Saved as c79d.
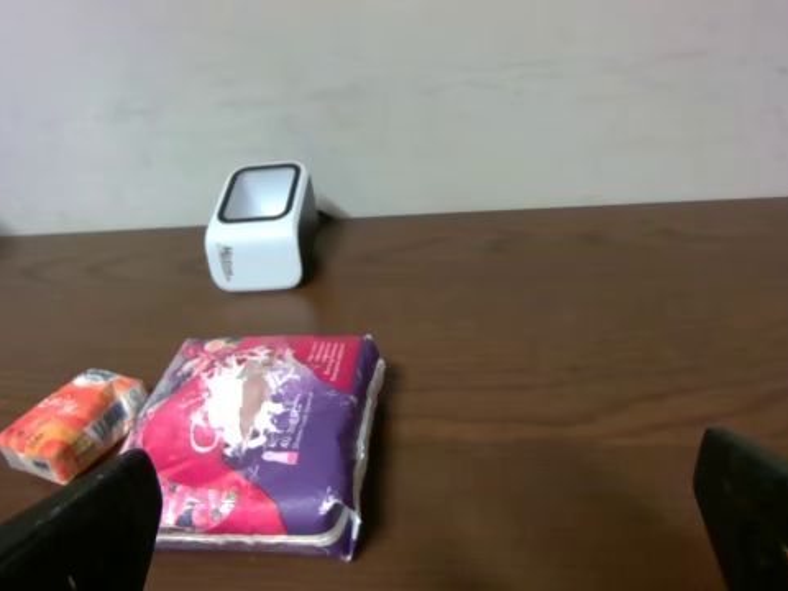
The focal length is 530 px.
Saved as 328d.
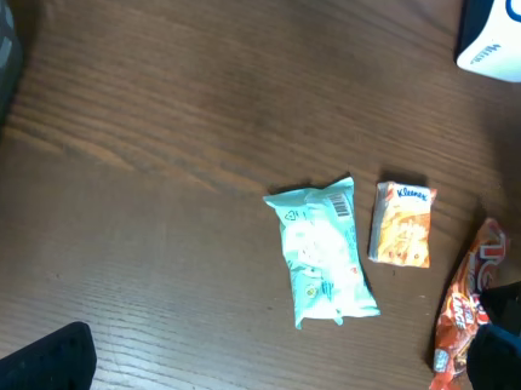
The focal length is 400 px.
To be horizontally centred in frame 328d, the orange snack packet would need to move left.
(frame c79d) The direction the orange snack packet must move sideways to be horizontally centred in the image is right.
